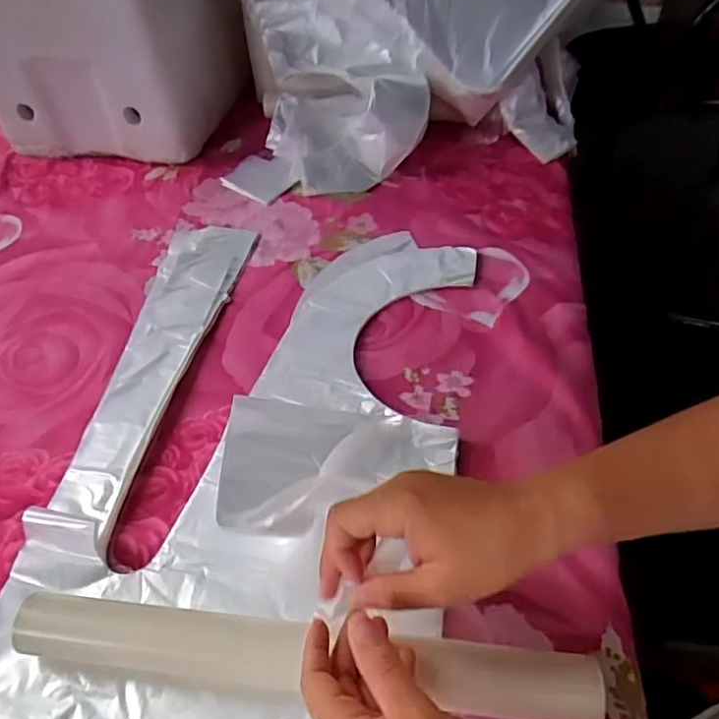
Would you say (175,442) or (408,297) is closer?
(175,442)

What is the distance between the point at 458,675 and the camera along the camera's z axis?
1.166 feet

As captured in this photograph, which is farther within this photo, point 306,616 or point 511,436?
point 511,436

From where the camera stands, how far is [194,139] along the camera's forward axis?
2.722 ft

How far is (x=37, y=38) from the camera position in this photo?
0.722 metres

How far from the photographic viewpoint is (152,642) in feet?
1.215

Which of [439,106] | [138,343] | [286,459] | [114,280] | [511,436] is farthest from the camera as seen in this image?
[439,106]

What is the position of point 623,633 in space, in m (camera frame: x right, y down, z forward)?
(0.172, 0.181, 0.406)

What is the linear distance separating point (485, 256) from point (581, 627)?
388 millimetres

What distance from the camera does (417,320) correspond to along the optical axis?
61.4cm

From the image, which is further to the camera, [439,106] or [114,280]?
[439,106]

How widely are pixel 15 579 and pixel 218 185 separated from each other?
1.735 feet

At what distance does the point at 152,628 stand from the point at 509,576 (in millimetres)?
223

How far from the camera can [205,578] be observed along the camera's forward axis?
0.430 meters

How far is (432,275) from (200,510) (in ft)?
1.089

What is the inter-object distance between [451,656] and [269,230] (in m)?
0.511

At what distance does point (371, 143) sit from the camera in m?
0.747

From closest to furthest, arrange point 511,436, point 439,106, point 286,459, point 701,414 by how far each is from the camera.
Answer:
point 701,414, point 286,459, point 511,436, point 439,106

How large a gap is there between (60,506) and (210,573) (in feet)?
0.456

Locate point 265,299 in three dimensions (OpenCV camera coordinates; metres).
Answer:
(-0.100, -0.062, 0.640)

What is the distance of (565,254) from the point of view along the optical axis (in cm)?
66.7

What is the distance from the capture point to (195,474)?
19.44 inches

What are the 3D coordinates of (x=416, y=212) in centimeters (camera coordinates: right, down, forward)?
(6.6, -17.2, 73.3)
